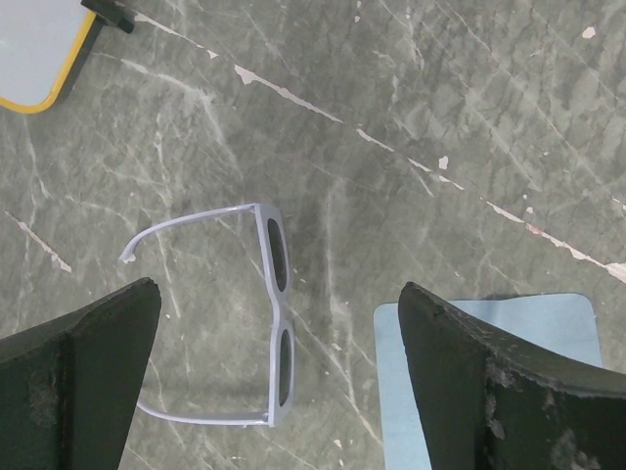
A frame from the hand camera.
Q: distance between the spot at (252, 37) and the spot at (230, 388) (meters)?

0.271 m

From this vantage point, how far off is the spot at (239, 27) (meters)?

0.330 m

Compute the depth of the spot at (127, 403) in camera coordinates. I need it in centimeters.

11.9 cm

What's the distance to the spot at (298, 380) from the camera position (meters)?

0.305 m

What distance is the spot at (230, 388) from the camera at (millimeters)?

320 mm

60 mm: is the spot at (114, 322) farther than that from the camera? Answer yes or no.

Yes

